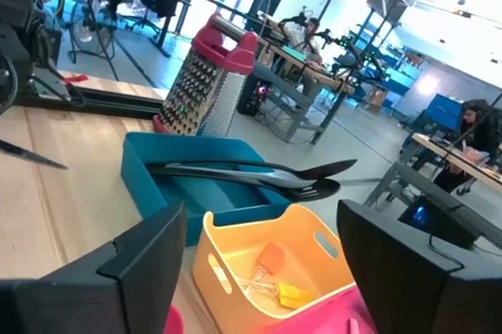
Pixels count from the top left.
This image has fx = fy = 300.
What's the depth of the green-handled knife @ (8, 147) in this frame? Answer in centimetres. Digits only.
41.1
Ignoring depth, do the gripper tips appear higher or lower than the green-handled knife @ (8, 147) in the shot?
lower
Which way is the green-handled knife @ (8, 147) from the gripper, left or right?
left
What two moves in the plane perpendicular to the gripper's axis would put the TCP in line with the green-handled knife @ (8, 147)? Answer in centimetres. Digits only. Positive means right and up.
(-32.8, -6.8)
